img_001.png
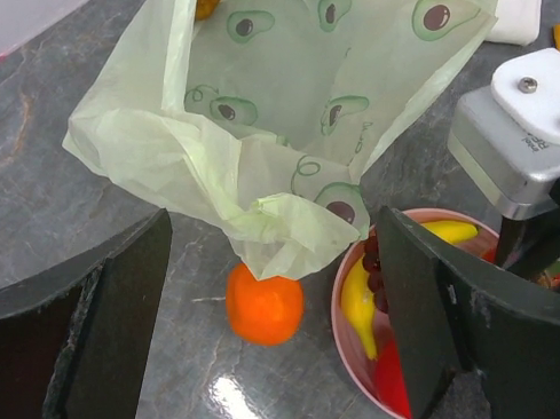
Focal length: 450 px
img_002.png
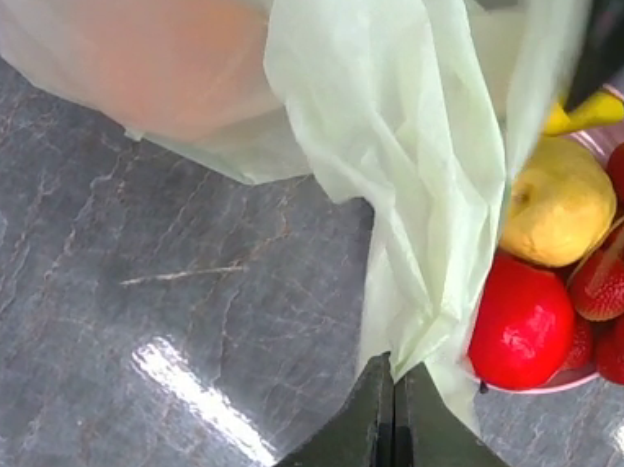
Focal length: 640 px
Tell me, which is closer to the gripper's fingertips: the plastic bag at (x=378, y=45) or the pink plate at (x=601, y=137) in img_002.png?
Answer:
the plastic bag
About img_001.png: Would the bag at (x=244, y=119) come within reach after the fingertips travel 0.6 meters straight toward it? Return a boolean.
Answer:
true
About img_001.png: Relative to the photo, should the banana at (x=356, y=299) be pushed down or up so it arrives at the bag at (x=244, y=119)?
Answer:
up
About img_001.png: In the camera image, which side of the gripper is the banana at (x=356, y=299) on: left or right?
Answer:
right
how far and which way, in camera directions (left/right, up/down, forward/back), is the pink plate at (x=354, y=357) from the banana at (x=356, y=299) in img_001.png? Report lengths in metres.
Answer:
left by 0.003 meters, down by 0.053 meters, back by 0.004 meters
